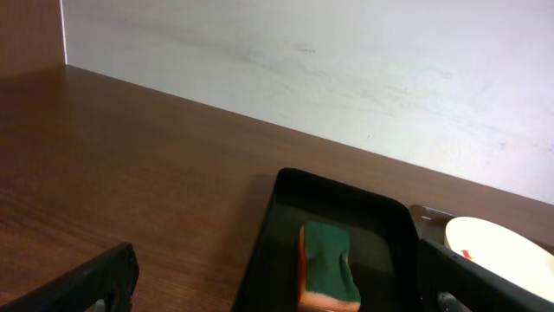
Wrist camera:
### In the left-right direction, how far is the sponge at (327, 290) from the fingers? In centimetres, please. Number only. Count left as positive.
-4.6

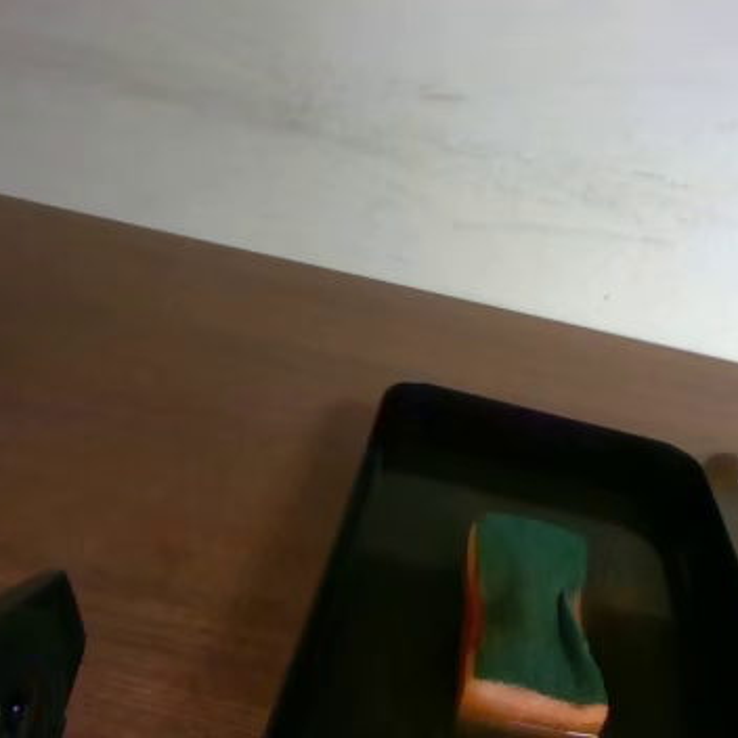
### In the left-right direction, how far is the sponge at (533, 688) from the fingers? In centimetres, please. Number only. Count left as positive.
-4.2

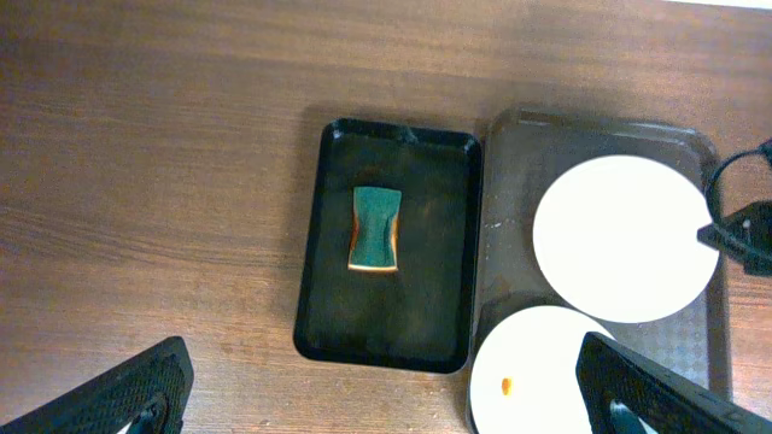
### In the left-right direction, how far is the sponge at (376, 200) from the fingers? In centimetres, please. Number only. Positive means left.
1.3

